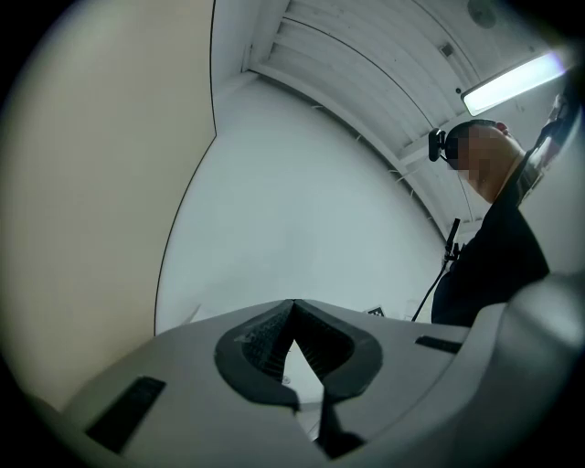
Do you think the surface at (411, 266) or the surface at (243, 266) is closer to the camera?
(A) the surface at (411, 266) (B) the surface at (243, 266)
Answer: B
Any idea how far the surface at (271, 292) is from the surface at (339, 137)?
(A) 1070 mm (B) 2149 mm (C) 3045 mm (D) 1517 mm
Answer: D
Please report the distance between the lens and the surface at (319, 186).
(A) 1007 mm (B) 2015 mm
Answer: A
